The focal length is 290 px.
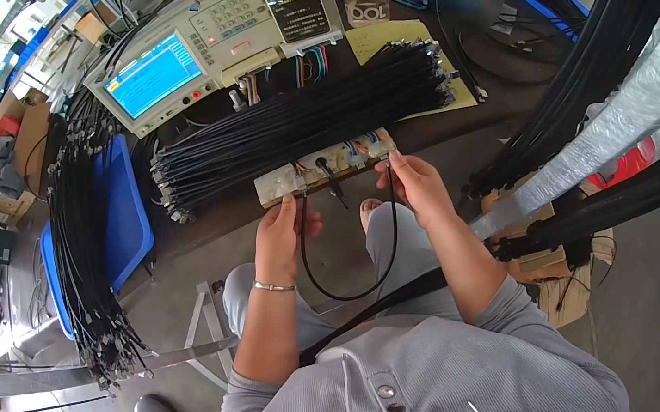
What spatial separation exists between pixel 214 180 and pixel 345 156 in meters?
0.21

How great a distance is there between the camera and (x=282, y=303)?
0.37m

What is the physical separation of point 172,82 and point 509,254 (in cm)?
71.1

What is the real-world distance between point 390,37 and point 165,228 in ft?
1.93

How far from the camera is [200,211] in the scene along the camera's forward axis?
1.499 feet

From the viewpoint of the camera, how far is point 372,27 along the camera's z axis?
1.695 feet

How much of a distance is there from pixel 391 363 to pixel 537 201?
0.30m

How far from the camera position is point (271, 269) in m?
0.37

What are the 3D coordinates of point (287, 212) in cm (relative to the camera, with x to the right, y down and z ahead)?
(-6.1, 0.9, 40.5)

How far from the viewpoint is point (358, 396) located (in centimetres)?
21.2

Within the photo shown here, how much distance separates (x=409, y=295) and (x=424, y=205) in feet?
0.78

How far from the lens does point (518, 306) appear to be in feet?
1.04

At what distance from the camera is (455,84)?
1.457 ft

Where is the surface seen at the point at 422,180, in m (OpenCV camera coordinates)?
(0.127, -0.037, 0.379)

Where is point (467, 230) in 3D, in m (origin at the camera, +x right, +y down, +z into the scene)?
(0.191, 0.029, 0.362)

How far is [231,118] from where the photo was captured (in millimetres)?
409

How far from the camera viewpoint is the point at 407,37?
0.51m

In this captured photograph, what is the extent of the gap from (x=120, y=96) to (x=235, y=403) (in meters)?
0.52
